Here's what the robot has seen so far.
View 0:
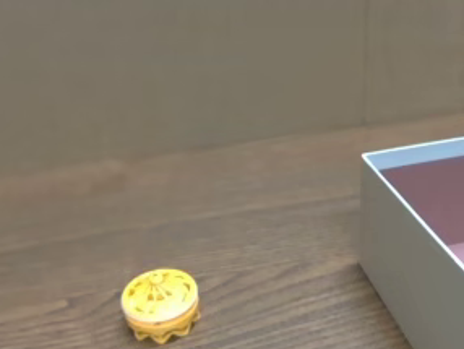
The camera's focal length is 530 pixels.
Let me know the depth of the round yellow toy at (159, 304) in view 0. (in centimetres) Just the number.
34.2
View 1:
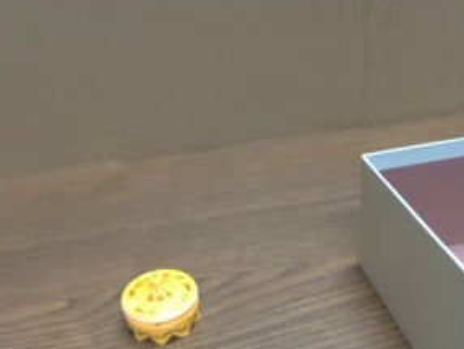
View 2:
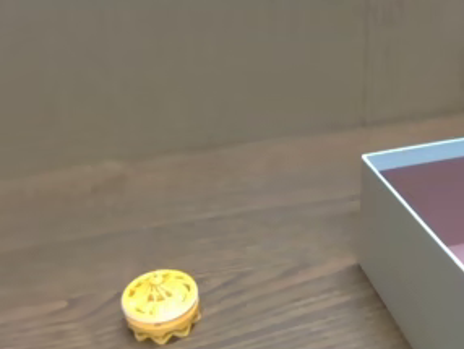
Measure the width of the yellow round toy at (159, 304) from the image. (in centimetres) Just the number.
4.9
